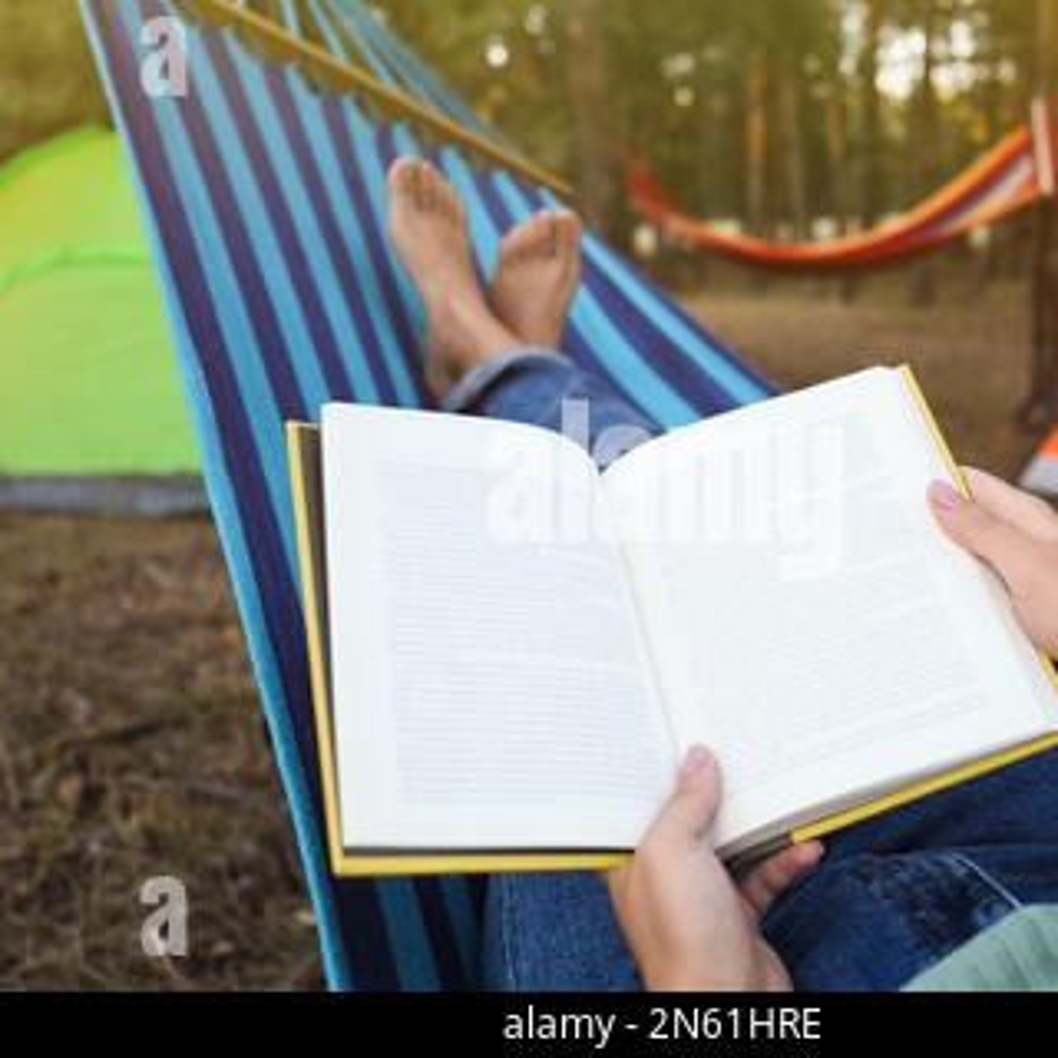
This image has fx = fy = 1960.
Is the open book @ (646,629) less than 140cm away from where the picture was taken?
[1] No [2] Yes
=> [2]
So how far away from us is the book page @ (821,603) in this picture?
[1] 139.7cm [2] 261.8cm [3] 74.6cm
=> [3]
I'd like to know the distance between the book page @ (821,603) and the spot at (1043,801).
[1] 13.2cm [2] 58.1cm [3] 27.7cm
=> [1]
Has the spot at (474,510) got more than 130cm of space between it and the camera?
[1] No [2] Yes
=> [1]
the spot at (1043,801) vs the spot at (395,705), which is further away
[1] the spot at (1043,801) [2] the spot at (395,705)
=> [1]
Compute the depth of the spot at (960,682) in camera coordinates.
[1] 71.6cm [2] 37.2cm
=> [1]
